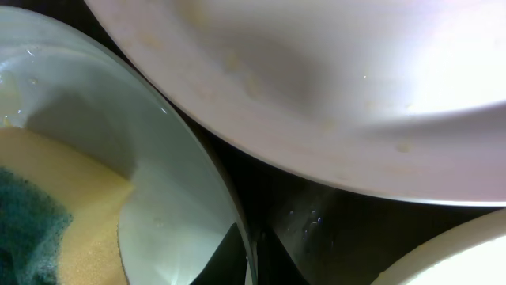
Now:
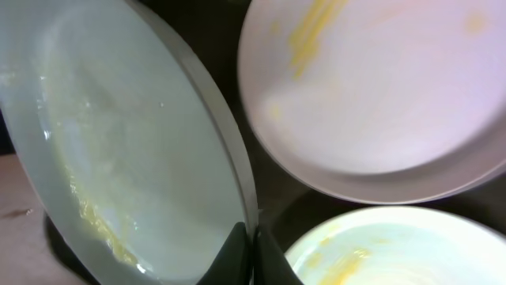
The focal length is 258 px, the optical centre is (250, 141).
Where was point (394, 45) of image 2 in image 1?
out of view
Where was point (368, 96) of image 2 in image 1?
out of view
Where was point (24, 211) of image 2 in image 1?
out of view
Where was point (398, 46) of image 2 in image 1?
out of view
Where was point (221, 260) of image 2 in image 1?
on the gripper
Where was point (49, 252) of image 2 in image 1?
out of view
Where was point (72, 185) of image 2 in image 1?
out of view
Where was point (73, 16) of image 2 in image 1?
out of view
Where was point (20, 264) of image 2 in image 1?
out of view
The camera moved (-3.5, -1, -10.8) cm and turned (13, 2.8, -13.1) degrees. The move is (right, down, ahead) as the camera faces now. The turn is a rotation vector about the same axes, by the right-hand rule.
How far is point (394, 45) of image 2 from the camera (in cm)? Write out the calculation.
Same point in image 1: out of view, so can't triangulate
Depth by eye ≈ 17.4 cm
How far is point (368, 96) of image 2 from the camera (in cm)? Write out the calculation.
Same point in image 1: out of view, so can't triangulate
Depth by eye ≈ 18.4 cm
